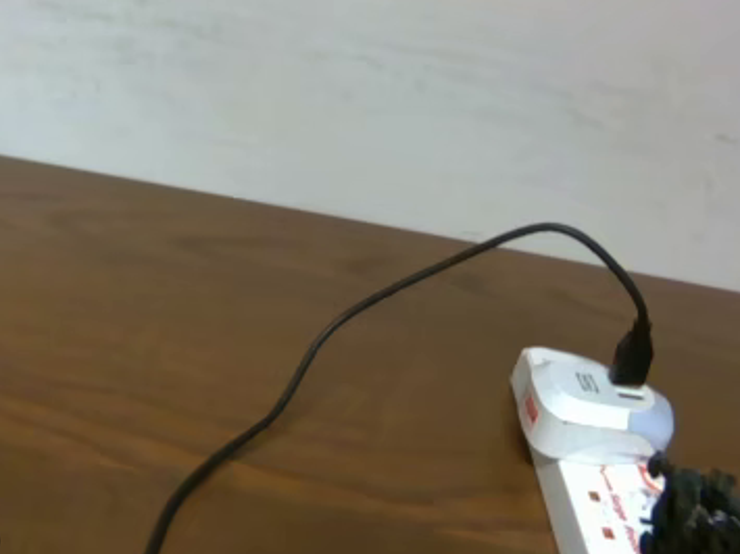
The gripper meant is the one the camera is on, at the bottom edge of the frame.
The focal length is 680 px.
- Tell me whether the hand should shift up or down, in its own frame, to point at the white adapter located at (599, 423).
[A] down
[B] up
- A
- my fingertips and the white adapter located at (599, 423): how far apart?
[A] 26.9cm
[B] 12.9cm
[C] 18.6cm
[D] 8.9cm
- A
